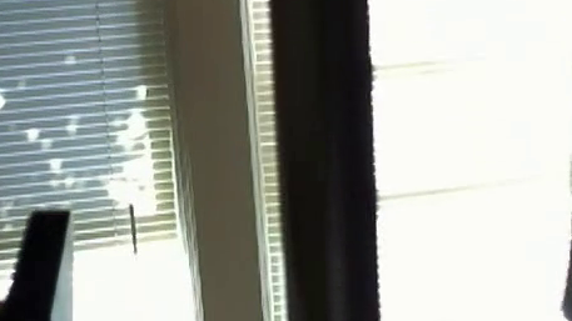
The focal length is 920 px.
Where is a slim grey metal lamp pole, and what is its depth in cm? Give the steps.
Location: (331, 162)
Opposite edges: (274, 56), (367, 53)
Apparent size = sqrt((367 - 274)^2 + (56 - 53)^2) = 93 px
Actual size: about 1.4 cm
Distance from the camera = focal length * actual size / apparent size = 920 * 1.4 / 93 = 13.8 cm
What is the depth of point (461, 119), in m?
1.753
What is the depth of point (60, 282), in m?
0.134
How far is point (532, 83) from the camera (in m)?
1.764
